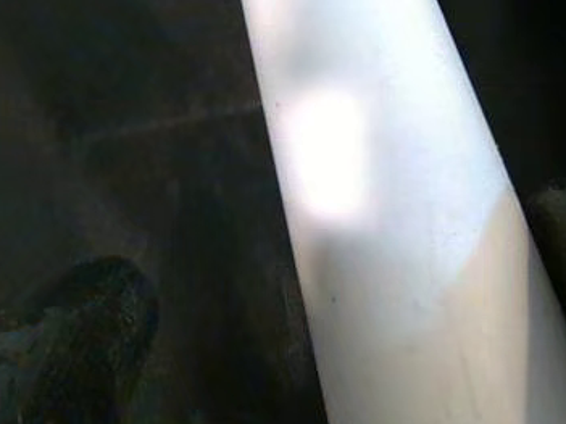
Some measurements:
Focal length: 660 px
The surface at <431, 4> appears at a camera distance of 11.7 centimetres.
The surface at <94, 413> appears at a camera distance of 7.1 centimetres.
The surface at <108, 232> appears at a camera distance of 14.6 centimetres.
